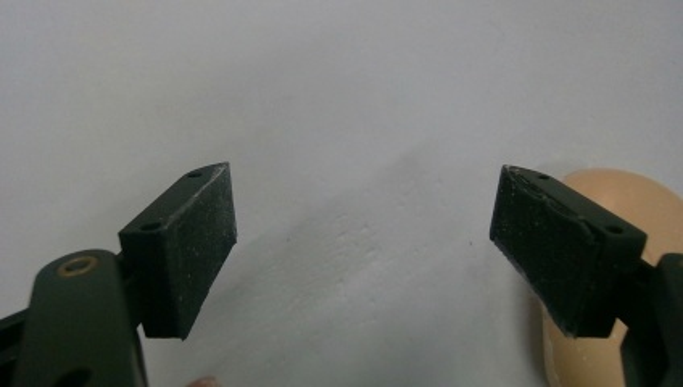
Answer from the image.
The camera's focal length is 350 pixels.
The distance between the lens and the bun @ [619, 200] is 13 cm.
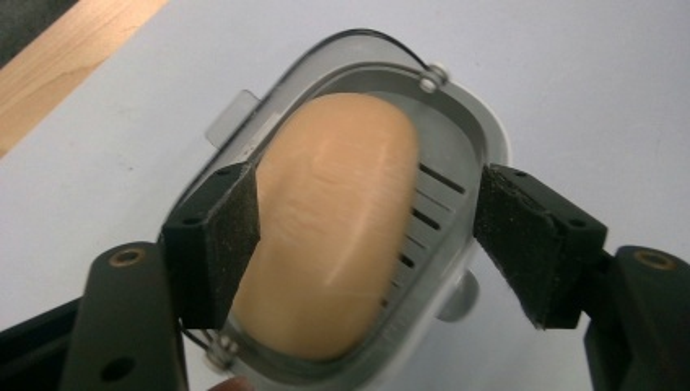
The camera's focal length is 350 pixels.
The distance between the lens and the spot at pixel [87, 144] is 18 cm.
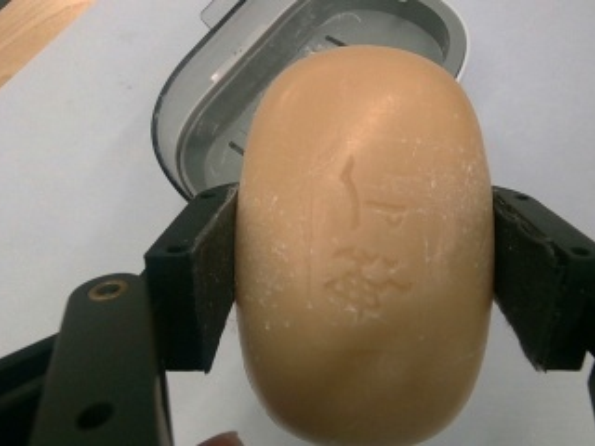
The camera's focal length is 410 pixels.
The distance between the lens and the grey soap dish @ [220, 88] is 16 cm.
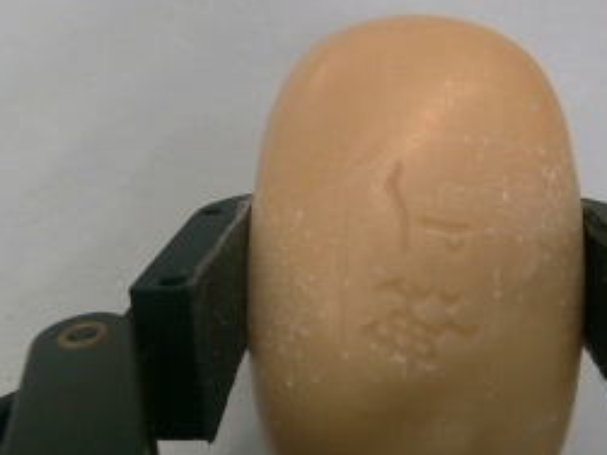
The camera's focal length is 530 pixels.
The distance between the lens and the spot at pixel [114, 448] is 6 cm.
